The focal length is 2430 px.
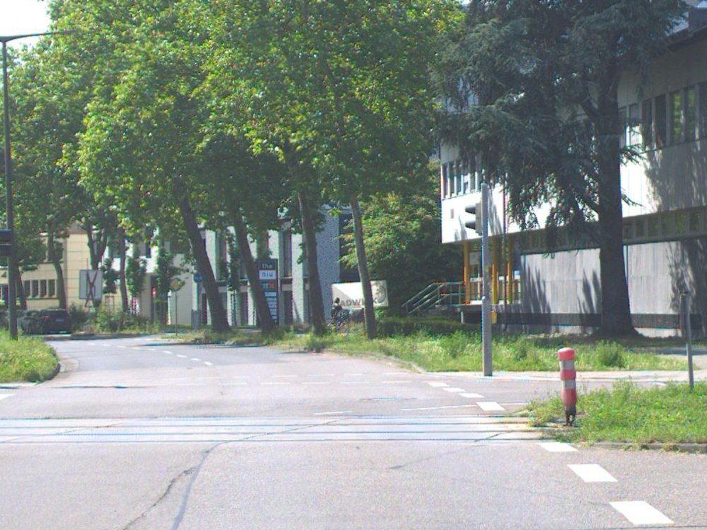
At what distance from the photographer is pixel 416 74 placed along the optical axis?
215 feet

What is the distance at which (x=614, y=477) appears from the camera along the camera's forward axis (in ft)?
59.7

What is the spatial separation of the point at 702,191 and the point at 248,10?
14.8 metres

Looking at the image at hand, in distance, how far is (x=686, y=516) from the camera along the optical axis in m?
15.4

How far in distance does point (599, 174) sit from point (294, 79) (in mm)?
9049

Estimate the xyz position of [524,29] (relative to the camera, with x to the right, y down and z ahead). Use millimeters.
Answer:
(4583, -6266, 65115)

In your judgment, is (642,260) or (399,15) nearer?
(399,15)

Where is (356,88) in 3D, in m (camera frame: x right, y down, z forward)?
(0.09, -4.50, 62.41)

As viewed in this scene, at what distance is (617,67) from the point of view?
65.0 metres

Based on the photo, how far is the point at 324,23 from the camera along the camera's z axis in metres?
64.8

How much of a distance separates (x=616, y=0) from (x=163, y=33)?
15492 mm

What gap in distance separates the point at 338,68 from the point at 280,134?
10305 millimetres

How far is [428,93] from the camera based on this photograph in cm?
6724

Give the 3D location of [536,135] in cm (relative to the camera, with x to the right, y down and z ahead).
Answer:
(485, -339, 6423)

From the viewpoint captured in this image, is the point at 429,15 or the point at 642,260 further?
the point at 642,260

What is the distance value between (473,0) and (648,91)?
47.1 feet

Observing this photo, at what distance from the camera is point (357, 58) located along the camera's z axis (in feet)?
213

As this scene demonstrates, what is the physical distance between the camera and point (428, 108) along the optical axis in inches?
2835

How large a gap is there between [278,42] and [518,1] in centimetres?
837

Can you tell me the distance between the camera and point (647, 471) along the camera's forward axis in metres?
18.8
